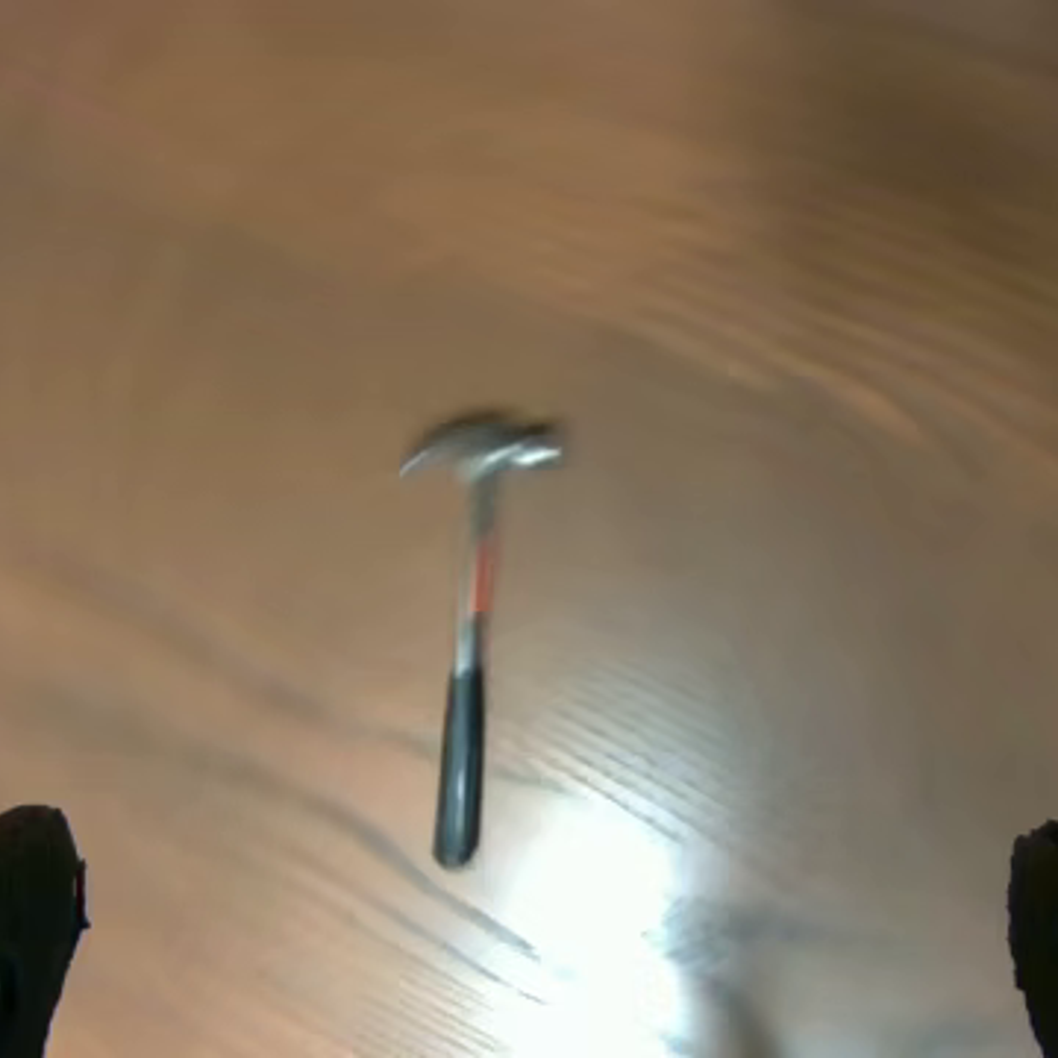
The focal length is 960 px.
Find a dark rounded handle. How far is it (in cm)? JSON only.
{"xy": [459, 794], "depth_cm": 40.2}
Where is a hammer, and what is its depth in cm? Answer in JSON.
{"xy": [486, 442], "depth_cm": 40.3}
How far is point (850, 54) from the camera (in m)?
0.371
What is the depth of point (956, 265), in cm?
36.1
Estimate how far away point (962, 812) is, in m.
0.358
